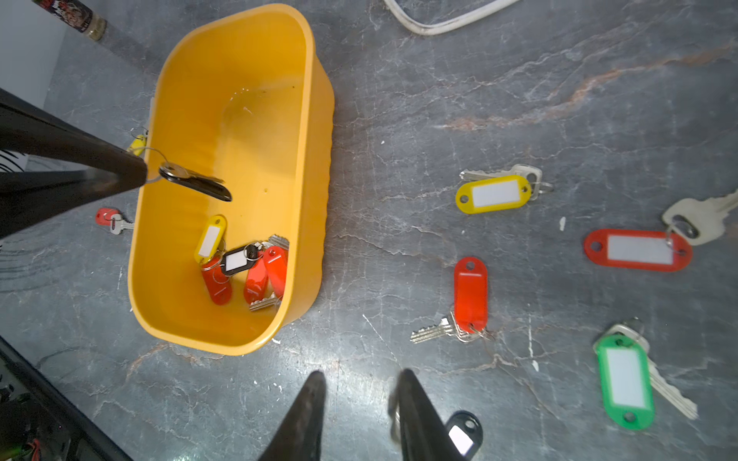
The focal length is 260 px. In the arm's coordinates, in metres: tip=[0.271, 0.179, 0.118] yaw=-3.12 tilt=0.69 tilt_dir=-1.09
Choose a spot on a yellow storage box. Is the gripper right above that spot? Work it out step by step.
Yellow storage box: pixel (318, 131)
Going straight down, the gripper lands at: (413, 320)
Error right in the image: about -0.060 m
Error up in the image: about 0.132 m
Image right, in the arm's axes = (cos(yaw), sin(yaw)) = (cos(-3.12), sin(-3.12)) = (-1.000, -0.022)
Image up, in the arm's axes = (-sin(yaw), cos(yaw)) = (0.022, -1.000)
Move = error right * image right + error up * image up = -0.060 * (-1.000, -0.022) + 0.132 * (0.022, -1.000) = (0.063, -0.131) m
Goal = tip + move = (0.271, 0.179) + (0.063, -0.131) = (0.334, 0.048) m
Distance to move = sqrt(0.063^2 + (-0.131)^2) = 0.145 m
Lined up (within 0.02 m)? 0.145 >= 0.02, so no
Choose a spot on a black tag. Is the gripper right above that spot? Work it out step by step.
Black tag: pixel (463, 433)
Going straight down, the gripper lands at: (413, 320)
Error right in the image: about 0.033 m
Error up in the image: about -0.067 m
Image right, in the arm's axes = (cos(yaw), sin(yaw)) = (cos(-3.12), sin(-3.12)) = (-1.000, -0.022)
Image up, in the arm's axes = (-sin(yaw), cos(yaw)) = (0.022, -1.000)
Move = error right * image right + error up * image up = 0.033 * (-1.000, -0.022) + (-0.067) * (0.022, -1.000) = (-0.034, 0.066) m
Goal = tip + move = (0.271, 0.179) + (-0.034, 0.066) = (0.237, 0.245) m
Distance to move = sqrt((-0.034)^2 + 0.066^2) = 0.074 m
Lined up (within 0.02 m)? 0.074 >= 0.02, so no
